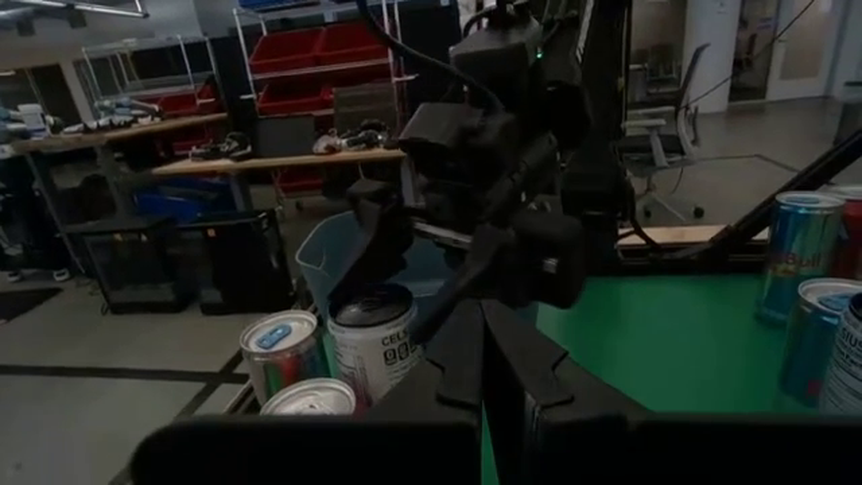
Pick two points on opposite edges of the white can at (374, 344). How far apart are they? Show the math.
Real size ≈ 4.6 cm
Opposite edges: (335, 354), (407, 337)
Apparent size = sqrt((407 - 335)^2 + (354 - 337)^2) = 74 px
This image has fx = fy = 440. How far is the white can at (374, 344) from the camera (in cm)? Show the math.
Distance from the camera = focal length * real size / apparent size = 440 * 4.6 / 74 = 27.4 cm
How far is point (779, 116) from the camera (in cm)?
500.4
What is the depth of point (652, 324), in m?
0.49
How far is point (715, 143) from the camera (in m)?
4.34
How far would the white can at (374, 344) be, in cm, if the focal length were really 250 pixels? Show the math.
Distance from the camera = focal length * real size / apparent size = 250 * 4.6 / 74 = 15.5 cm
